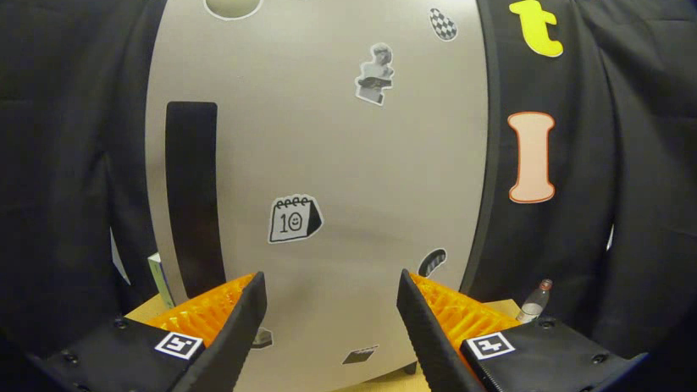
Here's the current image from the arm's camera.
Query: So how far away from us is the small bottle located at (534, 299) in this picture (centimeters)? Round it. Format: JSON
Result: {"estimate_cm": 52}
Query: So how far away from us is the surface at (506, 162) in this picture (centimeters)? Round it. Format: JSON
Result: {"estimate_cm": 71}
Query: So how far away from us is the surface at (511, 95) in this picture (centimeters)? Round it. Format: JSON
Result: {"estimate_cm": 65}
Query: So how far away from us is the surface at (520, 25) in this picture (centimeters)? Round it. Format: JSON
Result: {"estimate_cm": 56}
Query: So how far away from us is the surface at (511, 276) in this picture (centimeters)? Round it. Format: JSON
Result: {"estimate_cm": 81}
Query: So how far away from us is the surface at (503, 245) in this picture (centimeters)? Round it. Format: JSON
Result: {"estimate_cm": 78}
